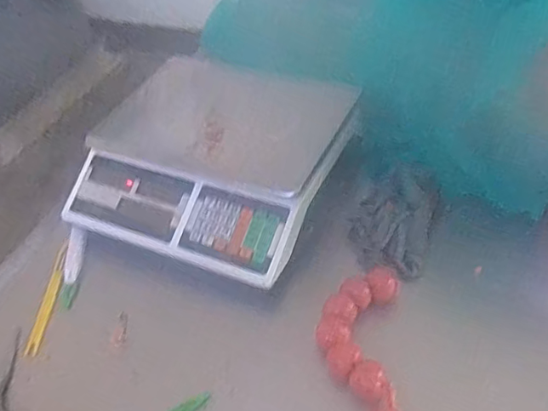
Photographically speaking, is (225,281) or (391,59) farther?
(391,59)

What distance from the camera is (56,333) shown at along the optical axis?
617 mm

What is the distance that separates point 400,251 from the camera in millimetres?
643

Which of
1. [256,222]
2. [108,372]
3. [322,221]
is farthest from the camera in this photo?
[322,221]

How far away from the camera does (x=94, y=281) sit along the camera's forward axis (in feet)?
2.153

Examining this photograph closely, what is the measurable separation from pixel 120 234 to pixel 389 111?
38.9 centimetres

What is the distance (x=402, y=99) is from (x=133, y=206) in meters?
0.384

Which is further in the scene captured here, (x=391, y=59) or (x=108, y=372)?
(x=391, y=59)

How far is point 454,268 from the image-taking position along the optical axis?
631mm

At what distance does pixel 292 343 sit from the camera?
59.9cm

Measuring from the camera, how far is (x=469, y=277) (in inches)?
24.53

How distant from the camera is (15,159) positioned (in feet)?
7.024

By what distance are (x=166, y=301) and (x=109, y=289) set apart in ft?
0.246

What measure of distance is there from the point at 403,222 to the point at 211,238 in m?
0.238

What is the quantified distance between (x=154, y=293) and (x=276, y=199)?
0.608ft

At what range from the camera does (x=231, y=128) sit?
0.715m

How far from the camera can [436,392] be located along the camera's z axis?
23.08 inches

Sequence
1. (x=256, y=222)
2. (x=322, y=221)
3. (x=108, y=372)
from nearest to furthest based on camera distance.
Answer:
(x=108, y=372)
(x=256, y=222)
(x=322, y=221)

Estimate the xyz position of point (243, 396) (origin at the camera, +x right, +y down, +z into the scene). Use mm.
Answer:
(-33, 206, 553)

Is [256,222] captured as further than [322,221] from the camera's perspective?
No

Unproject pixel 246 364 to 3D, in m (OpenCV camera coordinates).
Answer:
(-0.031, 0.176, 0.572)

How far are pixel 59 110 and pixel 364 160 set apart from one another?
189.3 centimetres

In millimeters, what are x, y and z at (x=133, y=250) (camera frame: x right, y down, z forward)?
(-175, 57, 659)
